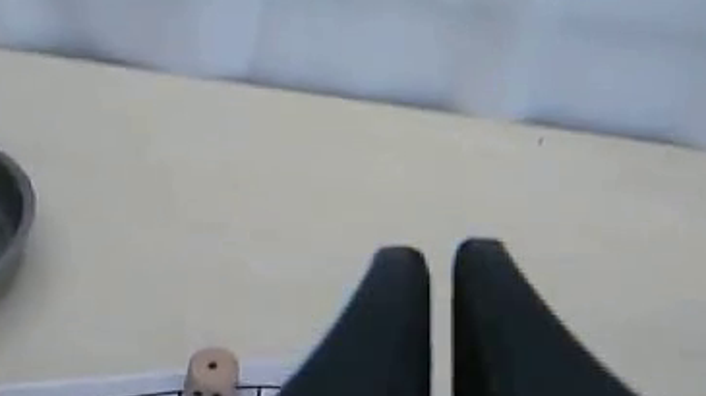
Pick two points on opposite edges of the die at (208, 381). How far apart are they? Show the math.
Actual size ≈ 3.0 cm
Edge pixels: (186, 381), (236, 381)
Size in the image = 236 − 186 = 50 px
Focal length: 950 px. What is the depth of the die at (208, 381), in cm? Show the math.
Distance from the camera = focal length × actual size / size in the image = 950 × 3.0 / 50 = 57.0 cm
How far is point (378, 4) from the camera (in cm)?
82.4
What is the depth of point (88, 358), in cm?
62.3
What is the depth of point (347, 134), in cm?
84.9
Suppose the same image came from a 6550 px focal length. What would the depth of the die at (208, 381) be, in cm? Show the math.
Distance from the camera = focal length × actual size / size in the image = 6550 × 3.0 / 50 = 393.0 cm
